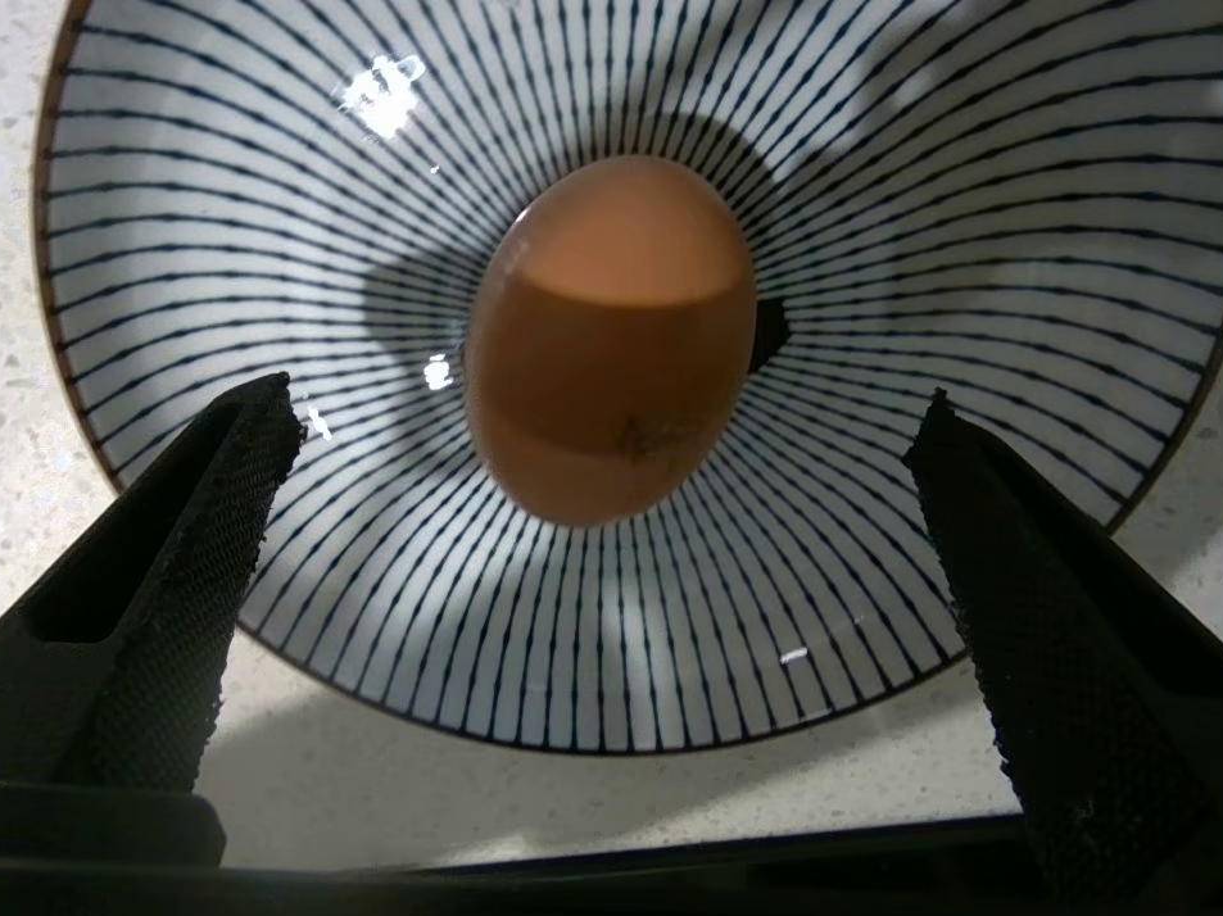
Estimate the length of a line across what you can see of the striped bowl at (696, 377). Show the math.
Real span ≈ 18.5 cm
Opposite edges: (64, 377), (1208, 377)
Span in the image = 1208 - 64 = 1144 px
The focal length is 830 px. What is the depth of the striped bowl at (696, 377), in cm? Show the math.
Distance = focal length · real span / span in the image = 830 · 18.5 / 1144 = 13.4 cm
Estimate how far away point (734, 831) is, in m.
0.26
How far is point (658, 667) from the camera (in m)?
0.19
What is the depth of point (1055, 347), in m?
0.14
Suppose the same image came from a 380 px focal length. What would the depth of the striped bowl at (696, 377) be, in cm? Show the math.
Distance = focal length · real span / span in the image = 380 · 18.5 / 1144 = 6.1 cm
